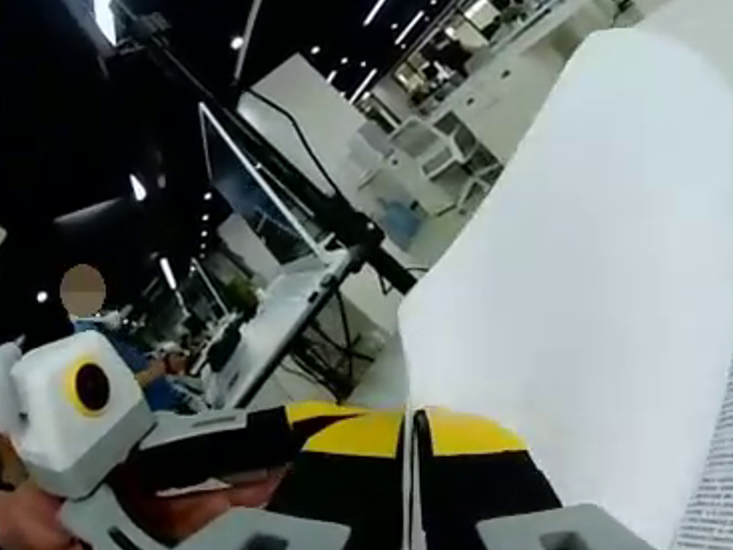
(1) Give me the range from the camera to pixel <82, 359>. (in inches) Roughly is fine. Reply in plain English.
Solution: From the lens, pixel <82, 359> is about 6 inches away.
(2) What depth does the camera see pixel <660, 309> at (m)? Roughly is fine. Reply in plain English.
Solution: From the lens, pixel <660, 309> is about 0.21 metres away.
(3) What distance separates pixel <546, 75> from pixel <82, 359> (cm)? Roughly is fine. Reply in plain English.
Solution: distance from pixel <546, 75> to pixel <82, 359> is roughly 271 centimetres
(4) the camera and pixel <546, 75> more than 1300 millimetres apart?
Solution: yep
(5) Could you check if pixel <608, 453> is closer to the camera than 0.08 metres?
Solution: nope
